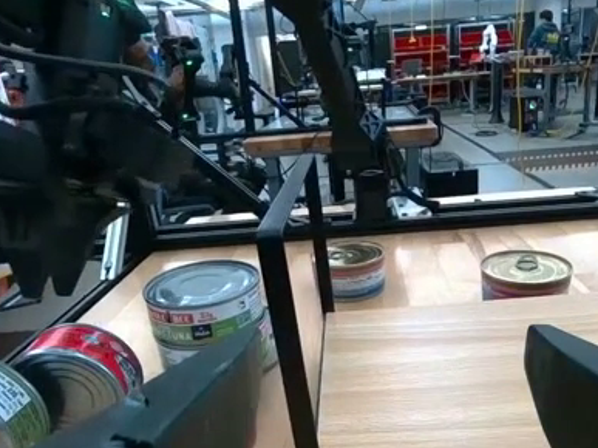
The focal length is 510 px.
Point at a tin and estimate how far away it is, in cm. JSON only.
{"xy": [521, 272], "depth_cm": 48.0}
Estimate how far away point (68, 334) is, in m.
0.349
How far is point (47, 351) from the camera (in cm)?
33.2
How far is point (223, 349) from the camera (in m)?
0.092
